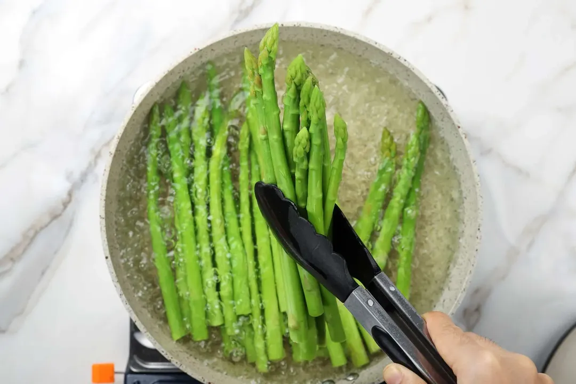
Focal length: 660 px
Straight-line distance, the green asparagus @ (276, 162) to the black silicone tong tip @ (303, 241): 5.3 centimetres.
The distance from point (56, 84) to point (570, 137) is 43.8 centimetres.
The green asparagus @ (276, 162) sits 42.0 centimetres from the camera.
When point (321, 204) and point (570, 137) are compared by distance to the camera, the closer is point (321, 204).
